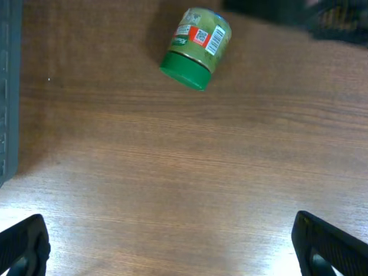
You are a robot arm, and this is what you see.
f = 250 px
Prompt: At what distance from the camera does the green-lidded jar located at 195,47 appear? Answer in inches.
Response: 11.6 in

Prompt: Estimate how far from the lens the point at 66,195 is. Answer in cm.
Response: 38.2 cm

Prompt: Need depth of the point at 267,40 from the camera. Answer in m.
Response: 0.360 m

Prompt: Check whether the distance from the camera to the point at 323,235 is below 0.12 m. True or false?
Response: true

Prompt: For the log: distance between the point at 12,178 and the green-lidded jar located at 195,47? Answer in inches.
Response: 13.6 in

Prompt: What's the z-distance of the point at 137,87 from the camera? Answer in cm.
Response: 36.8 cm

